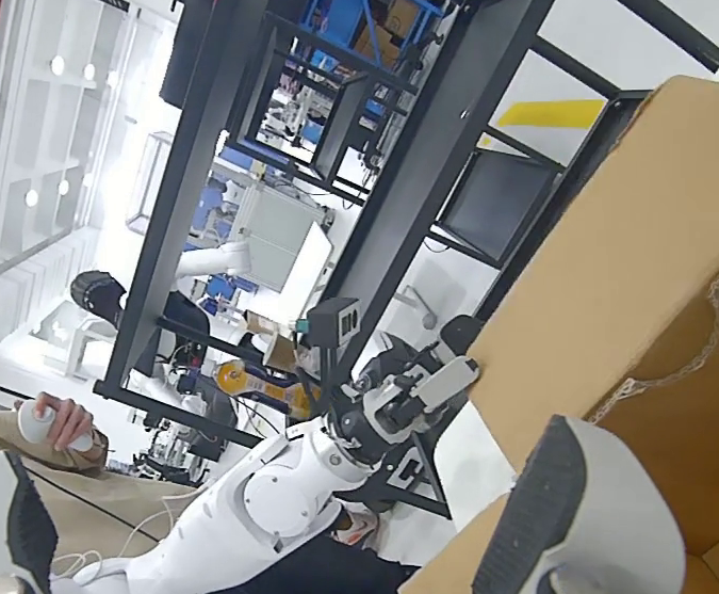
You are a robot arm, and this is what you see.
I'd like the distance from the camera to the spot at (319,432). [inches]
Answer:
About 18.6 inches.
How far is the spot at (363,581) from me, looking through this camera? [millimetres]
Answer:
About 867 millimetres.
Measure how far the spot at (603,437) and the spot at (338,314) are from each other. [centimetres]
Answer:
About 38.6 centimetres.
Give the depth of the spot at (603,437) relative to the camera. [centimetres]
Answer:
About 9.1 centimetres.
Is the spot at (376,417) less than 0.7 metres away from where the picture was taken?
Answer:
Yep.
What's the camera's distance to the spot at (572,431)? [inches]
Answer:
About 3.6 inches.
